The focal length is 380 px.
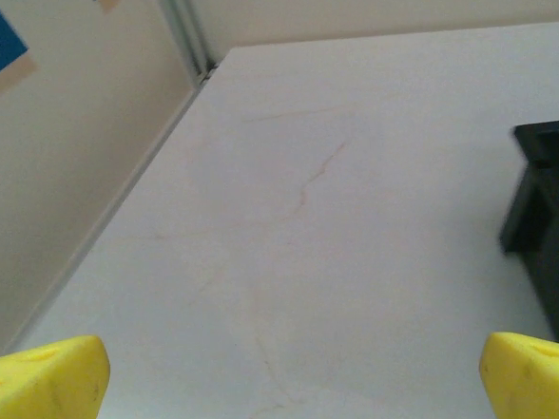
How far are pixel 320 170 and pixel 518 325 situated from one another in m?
0.192

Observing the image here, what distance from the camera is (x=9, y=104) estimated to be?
33.0 cm

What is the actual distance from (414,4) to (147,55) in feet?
1.127

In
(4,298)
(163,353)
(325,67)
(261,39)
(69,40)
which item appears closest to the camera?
(163,353)

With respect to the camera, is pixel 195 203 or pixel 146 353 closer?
pixel 146 353

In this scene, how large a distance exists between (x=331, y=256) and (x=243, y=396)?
4.40 inches

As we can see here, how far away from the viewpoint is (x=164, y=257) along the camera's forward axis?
31.1 centimetres

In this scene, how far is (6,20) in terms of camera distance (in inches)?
12.76

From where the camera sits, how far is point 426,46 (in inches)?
17.46

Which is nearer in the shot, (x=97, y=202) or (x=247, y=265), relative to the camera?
(x=247, y=265)

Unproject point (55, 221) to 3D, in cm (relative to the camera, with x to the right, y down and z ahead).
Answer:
(-22.4, 1.2, 37.5)

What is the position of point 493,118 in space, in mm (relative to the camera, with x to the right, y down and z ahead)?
(196, -83, 336)

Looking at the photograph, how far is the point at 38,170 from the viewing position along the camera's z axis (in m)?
0.356

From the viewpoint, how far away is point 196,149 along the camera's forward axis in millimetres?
405

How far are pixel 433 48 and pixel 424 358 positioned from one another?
1.204ft

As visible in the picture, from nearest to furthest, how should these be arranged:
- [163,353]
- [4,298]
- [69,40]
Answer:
1. [163,353]
2. [4,298]
3. [69,40]

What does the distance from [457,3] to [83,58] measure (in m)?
0.433

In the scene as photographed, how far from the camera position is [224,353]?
0.243m

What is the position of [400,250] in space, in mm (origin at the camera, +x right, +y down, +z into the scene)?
(87, 29, 265)

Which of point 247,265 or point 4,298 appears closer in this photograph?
point 247,265

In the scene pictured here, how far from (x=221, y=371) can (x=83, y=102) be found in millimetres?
323

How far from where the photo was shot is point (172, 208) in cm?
35.0

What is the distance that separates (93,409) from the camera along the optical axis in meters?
0.090
